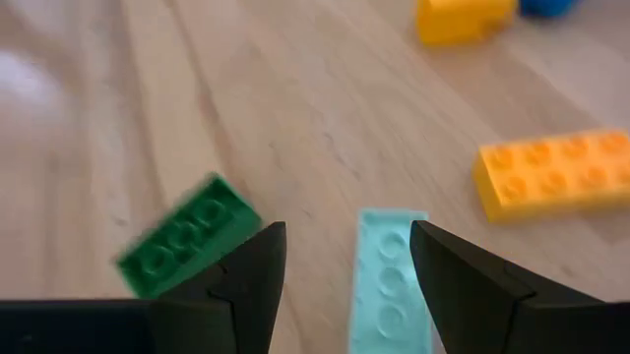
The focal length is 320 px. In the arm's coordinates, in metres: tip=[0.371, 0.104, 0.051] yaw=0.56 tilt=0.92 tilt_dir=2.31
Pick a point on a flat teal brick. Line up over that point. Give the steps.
Flat teal brick: at (388, 280)
Going straight down, the gripper lands at: (359, 265)
Gap right in the picture: about 0.012 m
Gap up in the picture: about -0.007 m
Picture right, in the arm's axes = (cos(yaw), sin(yaw)) = (cos(0.56), sin(0.56)) = (0.847, 0.531)
Picture up, in the arm's axes = (-sin(yaw), cos(yaw)) = (-0.531, 0.847)
Move = gap right * picture right + gap up * picture up = 0.012 * (0.847, 0.531) + (-0.007) * (-0.531, 0.847) = (0.014, 0.000) m
Goal = tip + move = (0.371, 0.104) + (0.014, 0.000) = (0.385, 0.104) m
Distance to move = sqrt(0.014^2 + 0.000^2) = 0.014 m
Already lined up (within 0.02 m)? 0.014 < 0.02, so yes
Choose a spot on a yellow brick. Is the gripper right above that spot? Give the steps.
Yellow brick: at (556, 172)
Going straight down, the gripper lands at: (359, 265)
Gap right in the picture: about 0.090 m
Gap up in the picture: about 0.034 m
Picture right, in the arm's axes = (cos(yaw), sin(yaw)) = (cos(0.56), sin(0.56)) = (0.847, 0.531)
Picture up, in the arm's axes = (-sin(yaw), cos(yaw)) = (-0.531, 0.847)
Move = gap right * picture right + gap up * picture up = 0.090 * (0.847, 0.531) + 0.034 * (-0.531, 0.847) = (0.058, 0.077) m
Goal = tip + move = (0.371, 0.104) + (0.058, 0.077) = (0.429, 0.181) m
Distance to move = sqrt(0.058^2 + 0.077^2) = 0.096 m
Lined up (within 0.02 m)? 0.096 >= 0.02, so no
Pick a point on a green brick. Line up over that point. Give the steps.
Green brick: at (187, 245)
Going straight down, the gripper lands at: (359, 265)
Gap right in the picture: about -0.079 m
Gap up in the picture: about 0.009 m
Picture right, in the arm's axes = (cos(yaw), sin(yaw)) = (cos(0.56), sin(0.56)) = (0.847, 0.531)
Picture up, in the arm's axes = (-sin(yaw), cos(yaw)) = (-0.531, 0.847)
Move = gap right * picture right + gap up * picture up = -0.079 * (0.847, 0.531) + 0.009 * (-0.531, 0.847) = (-0.072, -0.034) m
Goal = tip + move = (0.371, 0.104) + (-0.072, -0.034) = (0.299, 0.070) m
Distance to move = sqrt((-0.072)^2 + (-0.034)^2) = 0.080 m
Already lined up (within 0.02 m)? 0.080 >= 0.02, so no
